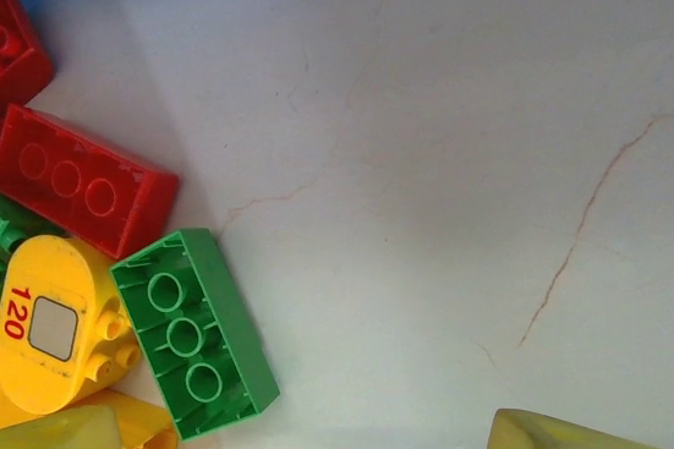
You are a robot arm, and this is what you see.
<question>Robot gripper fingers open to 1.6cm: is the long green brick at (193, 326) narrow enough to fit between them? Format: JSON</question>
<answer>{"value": false}</answer>
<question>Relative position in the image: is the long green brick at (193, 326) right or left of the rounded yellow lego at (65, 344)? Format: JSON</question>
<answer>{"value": "right"}</answer>
